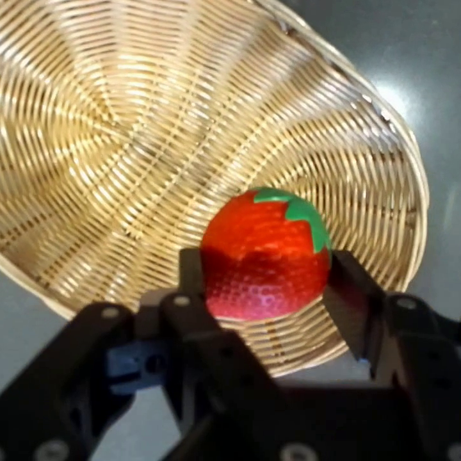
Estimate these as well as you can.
Prompt: If a hook dragged the oval wicker basket near <115, 109> horizontally until it lined up with the picture's centre, would it move right or left?
Response: Right

Prompt: If the oval wicker basket near <115, 109> were slid sideways to the farther side edge of the photo, which edge would it reach, left or right?
Response: Right

